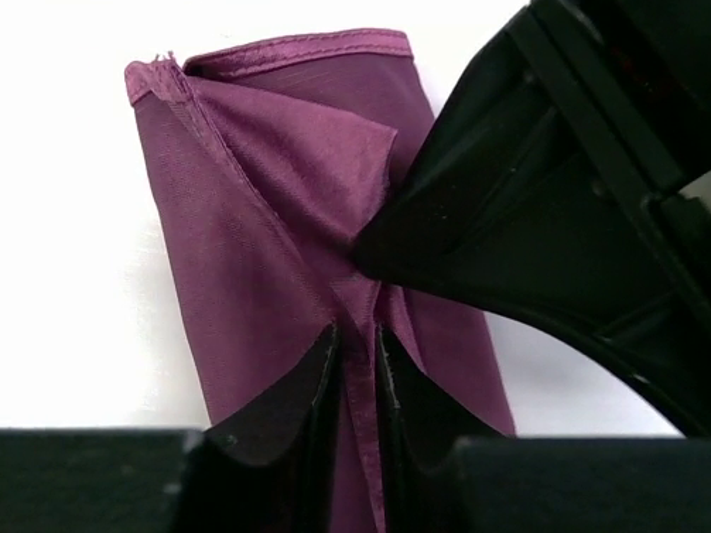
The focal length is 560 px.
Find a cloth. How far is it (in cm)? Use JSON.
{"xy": [279, 142], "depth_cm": 15.6}
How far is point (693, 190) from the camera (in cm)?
7.8
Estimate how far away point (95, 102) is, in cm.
15.7
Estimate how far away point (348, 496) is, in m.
0.15
